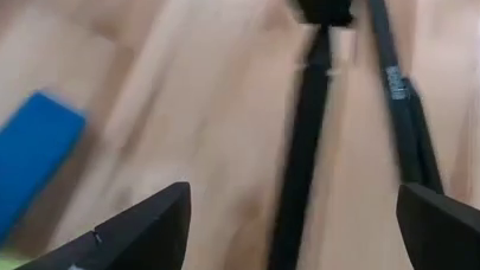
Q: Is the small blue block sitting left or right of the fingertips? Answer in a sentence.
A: I'm going with left.
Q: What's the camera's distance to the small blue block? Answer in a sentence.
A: It's 11.8 centimeters away.
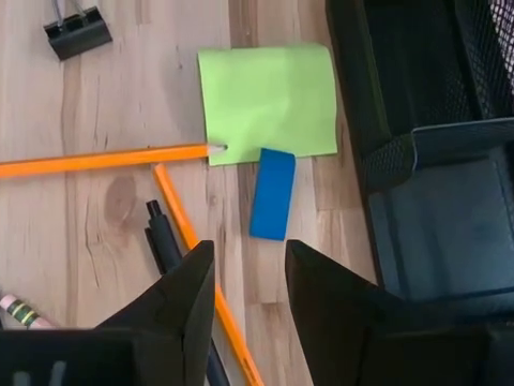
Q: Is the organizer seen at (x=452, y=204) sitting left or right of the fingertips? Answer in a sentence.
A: I'm going with right.
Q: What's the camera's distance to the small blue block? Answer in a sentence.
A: It's 19.1 centimeters away.
